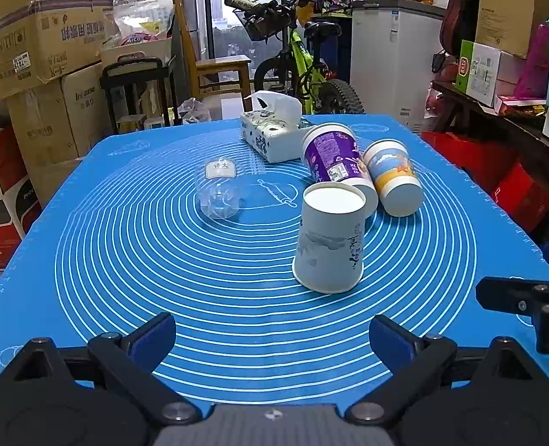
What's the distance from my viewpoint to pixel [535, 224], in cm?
Approximately 71.2 cm.
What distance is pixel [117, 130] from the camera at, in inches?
Somewhere near 32.2 in.
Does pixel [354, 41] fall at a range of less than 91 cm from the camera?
No
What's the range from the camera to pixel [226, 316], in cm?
Maybe 24.6 cm.
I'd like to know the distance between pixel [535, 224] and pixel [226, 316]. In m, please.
Roughly 0.929 m in a straight line.
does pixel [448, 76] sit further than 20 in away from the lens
Yes
